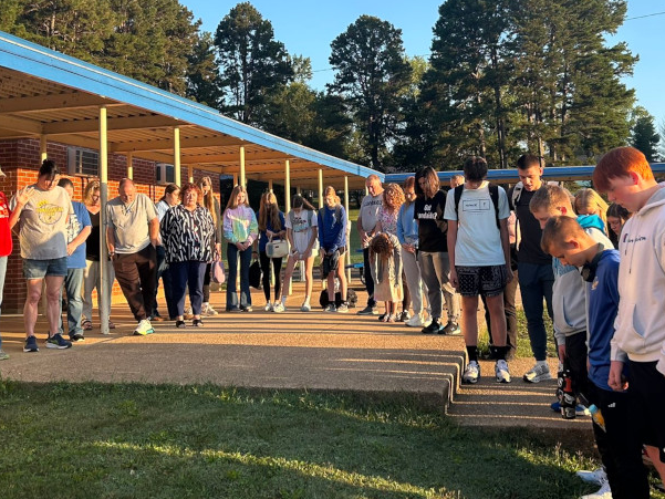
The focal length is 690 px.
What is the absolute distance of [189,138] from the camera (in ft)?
38.3

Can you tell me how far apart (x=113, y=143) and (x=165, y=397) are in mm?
7679

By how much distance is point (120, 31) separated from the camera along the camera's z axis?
5080 centimetres

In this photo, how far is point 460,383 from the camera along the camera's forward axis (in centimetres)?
578

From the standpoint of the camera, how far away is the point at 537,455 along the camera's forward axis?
4394 mm

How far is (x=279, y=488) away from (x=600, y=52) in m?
49.1

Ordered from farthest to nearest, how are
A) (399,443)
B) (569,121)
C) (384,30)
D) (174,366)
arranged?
(384,30), (569,121), (174,366), (399,443)

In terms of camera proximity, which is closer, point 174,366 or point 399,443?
point 399,443

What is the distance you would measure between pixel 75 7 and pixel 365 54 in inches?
929

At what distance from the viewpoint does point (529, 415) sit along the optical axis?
4785 millimetres

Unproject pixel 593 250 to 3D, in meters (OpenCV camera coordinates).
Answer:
(1.36, 0.01, 3.53)

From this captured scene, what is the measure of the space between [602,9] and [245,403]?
165 ft

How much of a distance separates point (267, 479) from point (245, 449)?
17.4 inches

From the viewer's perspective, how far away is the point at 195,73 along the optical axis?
53142mm

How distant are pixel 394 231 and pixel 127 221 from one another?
3211mm

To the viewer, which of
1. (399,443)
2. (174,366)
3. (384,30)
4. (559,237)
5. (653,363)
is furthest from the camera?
(384,30)

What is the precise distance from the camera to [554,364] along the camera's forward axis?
6.14 m

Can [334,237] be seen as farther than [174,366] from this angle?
Yes

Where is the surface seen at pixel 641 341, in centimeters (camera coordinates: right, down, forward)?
(131, 39, 287)

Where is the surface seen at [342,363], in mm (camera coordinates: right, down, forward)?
(91, 975, 5925)

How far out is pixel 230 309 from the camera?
10.2m

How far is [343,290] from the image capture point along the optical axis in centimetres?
999

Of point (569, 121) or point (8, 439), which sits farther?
point (569, 121)
